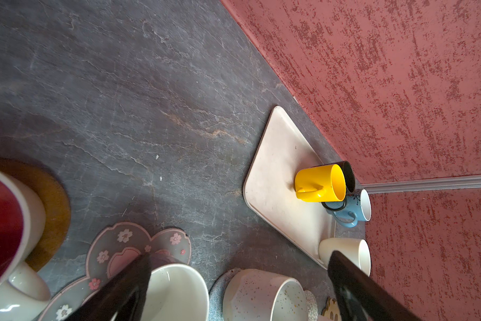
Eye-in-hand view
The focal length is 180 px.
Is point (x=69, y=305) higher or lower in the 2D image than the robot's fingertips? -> In the 2D image, point (x=69, y=305) appears lower than the robot's fingertips.
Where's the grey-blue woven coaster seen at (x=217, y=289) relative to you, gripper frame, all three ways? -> About 3.3 centimeters left, 20.4 centimeters down and 10.4 centimeters forward.
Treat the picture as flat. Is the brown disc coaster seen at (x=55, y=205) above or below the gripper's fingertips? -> In the picture, the brown disc coaster seen at (x=55, y=205) is above the gripper's fingertips.
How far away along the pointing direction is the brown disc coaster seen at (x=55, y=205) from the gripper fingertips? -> About 7.8 centimeters.
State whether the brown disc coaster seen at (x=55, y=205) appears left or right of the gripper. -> Left, I think.
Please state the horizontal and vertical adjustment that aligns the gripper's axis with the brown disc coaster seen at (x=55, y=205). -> Aligning the claw with the brown disc coaster seen at (x=55, y=205) in gripper coordinates takes 17.7 centimeters left and 2.8 centimeters down.
